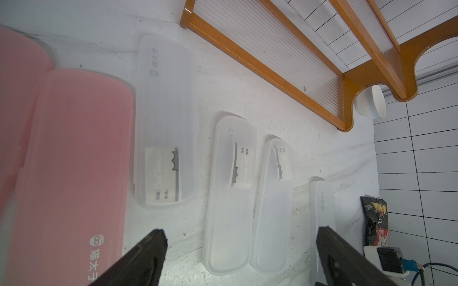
What is the projected distance from the fingertips to the labelled frosted case seen at (226, 246) along the approach direction?
=> Approx. 85 millimeters.
How far the fingers are from the pink pencil case seen at (65, 244)?
=> Approx. 167 millimeters.
To center the gripper's aim on the labelled frosted case seen at (226, 246), which vertical direction in the camera picture?
=> Down.
